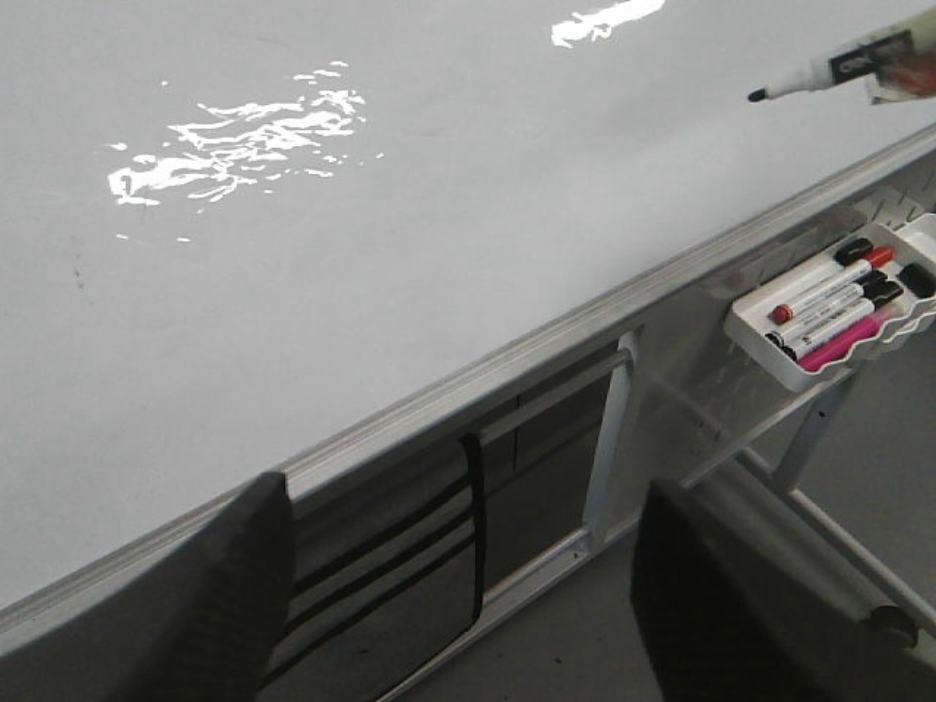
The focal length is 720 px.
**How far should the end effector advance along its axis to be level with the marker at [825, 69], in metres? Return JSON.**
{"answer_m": 0.194}

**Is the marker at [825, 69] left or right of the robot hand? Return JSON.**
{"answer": "right"}

